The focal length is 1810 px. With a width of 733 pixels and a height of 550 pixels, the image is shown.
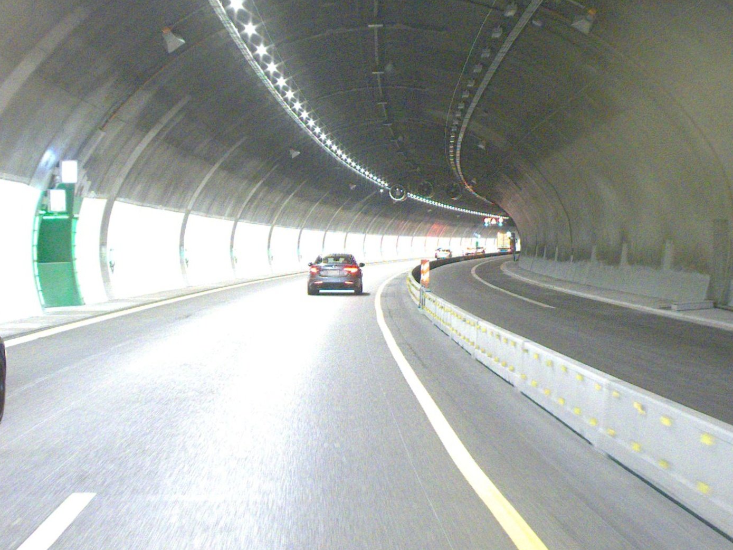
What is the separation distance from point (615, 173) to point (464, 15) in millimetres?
16305

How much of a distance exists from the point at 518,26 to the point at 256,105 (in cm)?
1677

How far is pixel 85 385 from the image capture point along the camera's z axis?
20004mm

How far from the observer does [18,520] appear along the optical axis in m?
10.1

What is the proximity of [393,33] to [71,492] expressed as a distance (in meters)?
43.6

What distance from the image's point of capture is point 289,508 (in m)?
10.7

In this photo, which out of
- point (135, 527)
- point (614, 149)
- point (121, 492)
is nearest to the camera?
point (135, 527)

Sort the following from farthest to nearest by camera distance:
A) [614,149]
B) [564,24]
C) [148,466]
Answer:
1. [614,149]
2. [564,24]
3. [148,466]

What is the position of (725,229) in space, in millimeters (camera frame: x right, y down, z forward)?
(9363, -1164, 47460)

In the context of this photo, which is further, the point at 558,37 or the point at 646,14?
the point at 558,37

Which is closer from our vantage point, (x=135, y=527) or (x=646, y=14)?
(x=135, y=527)

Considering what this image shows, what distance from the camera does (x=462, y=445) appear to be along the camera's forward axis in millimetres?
14226

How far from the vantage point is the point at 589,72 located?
168 ft

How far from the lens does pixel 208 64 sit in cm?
4894

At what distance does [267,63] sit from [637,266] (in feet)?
54.9

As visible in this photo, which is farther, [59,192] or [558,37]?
[558,37]

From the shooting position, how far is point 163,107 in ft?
163

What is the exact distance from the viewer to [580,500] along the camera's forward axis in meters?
11.2

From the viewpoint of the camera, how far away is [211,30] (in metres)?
44.0

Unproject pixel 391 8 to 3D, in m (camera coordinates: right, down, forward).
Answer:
(0.68, -7.08, 48.40)

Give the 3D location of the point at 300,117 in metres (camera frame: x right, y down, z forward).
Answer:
(-2.81, -6.62, 76.70)

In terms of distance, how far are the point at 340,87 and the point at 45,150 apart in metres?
32.5

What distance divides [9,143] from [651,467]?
25057 millimetres
